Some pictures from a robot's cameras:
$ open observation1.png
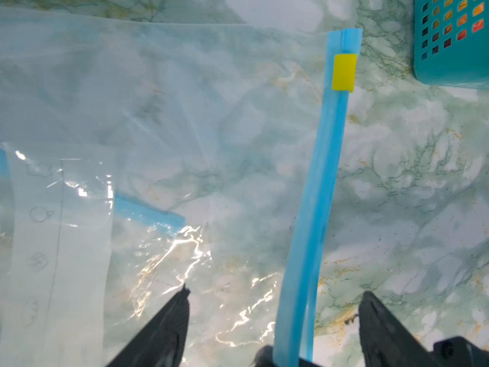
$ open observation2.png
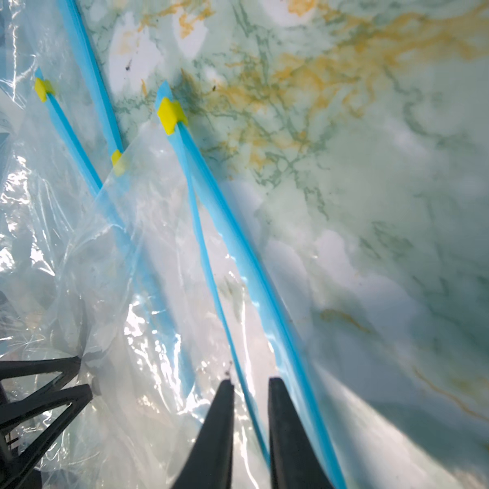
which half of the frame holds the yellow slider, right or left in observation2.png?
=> Left
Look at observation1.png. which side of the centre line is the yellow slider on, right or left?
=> Right
